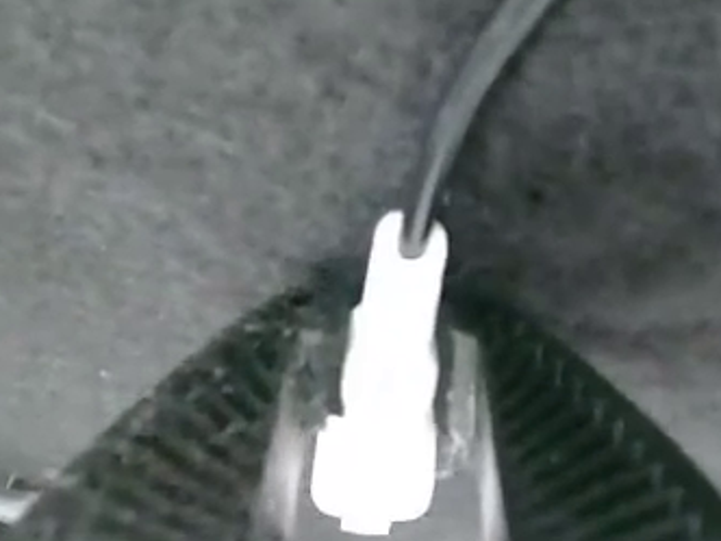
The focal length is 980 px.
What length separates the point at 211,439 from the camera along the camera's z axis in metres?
0.108

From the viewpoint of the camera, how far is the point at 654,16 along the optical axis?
78 mm

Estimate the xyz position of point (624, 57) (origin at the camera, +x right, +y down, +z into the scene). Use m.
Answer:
(0.023, -0.019, 0.083)

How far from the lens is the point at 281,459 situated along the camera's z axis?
0.367 feet

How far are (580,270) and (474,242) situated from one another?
13 millimetres

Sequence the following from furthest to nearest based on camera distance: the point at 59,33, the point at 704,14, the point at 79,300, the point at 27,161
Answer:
the point at 79,300 → the point at 27,161 → the point at 59,33 → the point at 704,14

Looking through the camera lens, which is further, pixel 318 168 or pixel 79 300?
pixel 79 300

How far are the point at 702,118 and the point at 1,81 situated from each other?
7.4cm

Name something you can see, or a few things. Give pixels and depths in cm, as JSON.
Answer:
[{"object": "white held plug", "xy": [383, 385], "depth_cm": 12.0}]

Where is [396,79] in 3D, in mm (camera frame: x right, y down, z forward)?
(3, -18, 93)

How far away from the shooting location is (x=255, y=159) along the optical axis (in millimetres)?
111

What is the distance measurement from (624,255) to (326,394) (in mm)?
43

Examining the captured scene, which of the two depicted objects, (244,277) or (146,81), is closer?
(146,81)

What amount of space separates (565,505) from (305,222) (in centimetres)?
4.6

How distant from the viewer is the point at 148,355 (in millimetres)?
169

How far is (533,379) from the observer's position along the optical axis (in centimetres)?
11.3

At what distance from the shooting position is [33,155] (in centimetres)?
12.1

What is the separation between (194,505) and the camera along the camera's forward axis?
0.326 feet
